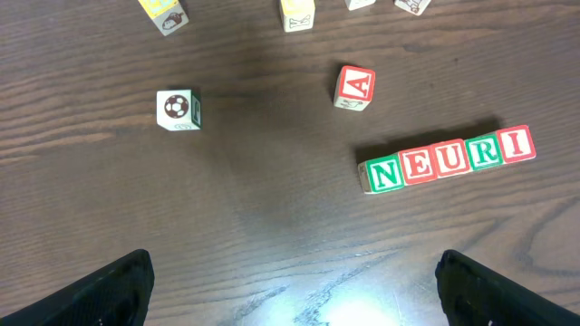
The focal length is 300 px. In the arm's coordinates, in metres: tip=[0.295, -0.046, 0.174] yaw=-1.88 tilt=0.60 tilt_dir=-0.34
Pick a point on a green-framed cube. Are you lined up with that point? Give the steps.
Green-framed cube: at (484, 150)
Spot straight below the gripper: (286, 228)
Offset right in the picture ≈ 0.174 m
Offset up in the picture ≈ 0.071 m
Picture right, in the arm's axes = (cos(yaw), sin(yaw)) = (cos(-1.88), sin(-1.88)) = (-0.304, -0.953)
Picture up, in the arm's axes = (-sin(yaw), cos(yaw)) = (0.953, -0.304)
Move = offset right · picture right + offset up · picture up = 0.174 · (-0.304, -0.953) + 0.071 · (0.953, -0.304) = (0.015, -0.187) m
Target = tip + move = (0.295, -0.046) + (0.015, -0.187) = (0.310, -0.233) m
Distance to move = √(0.015² + (-0.187)²) = 0.188 m
Lined up (within 0.02 m)? 0.188 ≥ 0.02, so no
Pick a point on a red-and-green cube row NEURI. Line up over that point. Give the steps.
Red-and-green cube row NEURI: at (458, 157)
Spot straight below the gripper: (286, 228)
Offset right in the picture ≈ 0.149 m
Offset up in the picture ≈ 0.065 m
Picture right, in the arm's axes = (cos(yaw), sin(yaw)) = (cos(-1.88), sin(-1.88)) = (-0.304, -0.953)
Picture up, in the arm's axes = (-sin(yaw), cos(yaw)) = (0.953, -0.304)
Move = offset right · picture right + offset up · picture up = 0.149 · (-0.304, -0.953) + 0.065 · (0.953, -0.304) = (0.017, -0.162) m
Target = tip + move = (0.295, -0.046) + (0.017, -0.162) = (0.312, -0.208) m
Distance to move = √(0.017² + (-0.162)²) = 0.163 m
Lined up before the move (within 0.02 m)? 0.163 ≥ 0.02, so no
